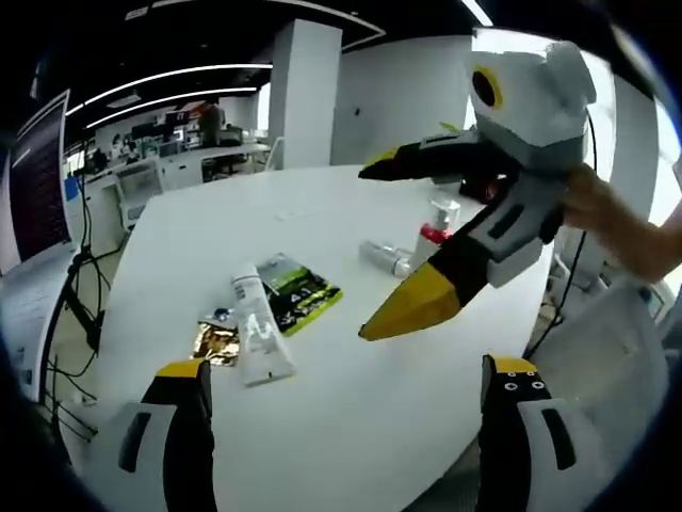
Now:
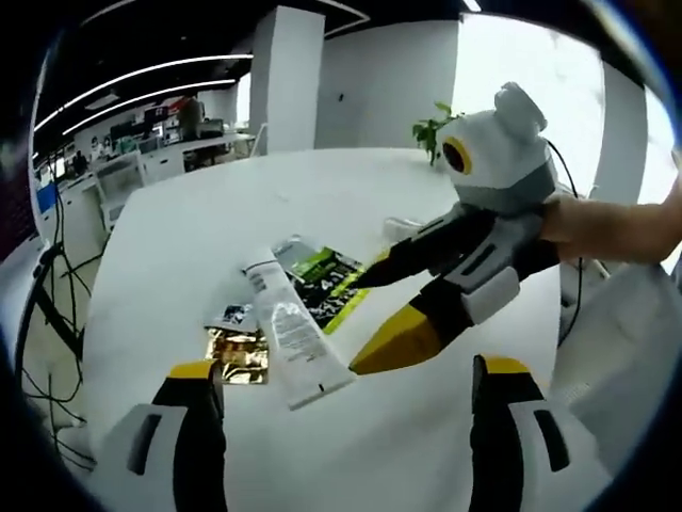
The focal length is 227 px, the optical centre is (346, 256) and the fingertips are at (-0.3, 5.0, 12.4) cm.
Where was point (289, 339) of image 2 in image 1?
[254, 336]
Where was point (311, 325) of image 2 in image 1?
[273, 329]
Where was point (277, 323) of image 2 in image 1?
[249, 324]
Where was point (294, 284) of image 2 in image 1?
[270, 295]
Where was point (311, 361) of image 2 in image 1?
[267, 354]
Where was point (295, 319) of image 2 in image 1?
[262, 323]
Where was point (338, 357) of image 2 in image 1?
[286, 355]
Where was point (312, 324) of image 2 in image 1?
[274, 328]
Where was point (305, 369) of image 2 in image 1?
[261, 359]
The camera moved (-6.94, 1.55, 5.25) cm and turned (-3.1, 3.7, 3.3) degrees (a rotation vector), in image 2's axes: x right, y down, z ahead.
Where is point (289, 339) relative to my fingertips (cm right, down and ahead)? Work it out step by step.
Same point in image 1: (254, 336)
Lens distortion: too large to triangulate
Depth ≈ 18.7 cm
Right of the camera ≈ -5.0 cm
Down from the camera ≈ 7.4 cm
From the fingertips = (right, down, depth) − fingertips = (-5.0, 7.4, 18.7) − (-0.3, 5.0, 12.4) = (-4.7, 2.4, 6.3) cm
Between the fingers? no
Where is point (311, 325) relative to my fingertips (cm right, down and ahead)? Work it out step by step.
Same point in image 1: (273, 329)
Lens distortion: too large to triangulate
Depth ≈ 20.1 cm
Right of the camera ≈ -3.2 cm
Down from the camera ≈ 6.4 cm
From the fingertips = (right, down, depth) − fingertips = (-3.2, 6.4, 20.1) − (-0.3, 5.0, 12.4) = (-2.9, 1.4, 7.7) cm
Between the fingers? no
